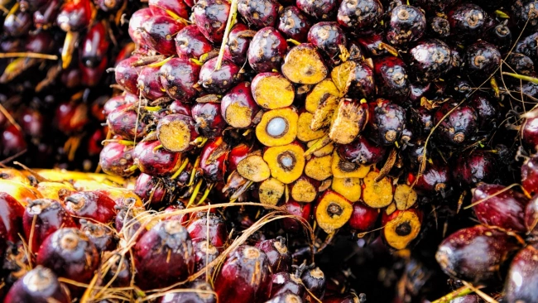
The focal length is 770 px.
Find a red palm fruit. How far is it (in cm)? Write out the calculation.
Location: (474, 253)
Edge pixels: (437, 261), (516, 245)
Size in pixels = √((516 − 437)² + (261 − 245)²) = 81 px
True size ≈ 3.9 cm
Depth = focal length × true size ÷ size in pixels = 770 × 3.9 ÷ 81 = 37.1 cm
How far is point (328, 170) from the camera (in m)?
0.473
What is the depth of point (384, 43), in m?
0.440
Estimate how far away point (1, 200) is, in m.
0.405
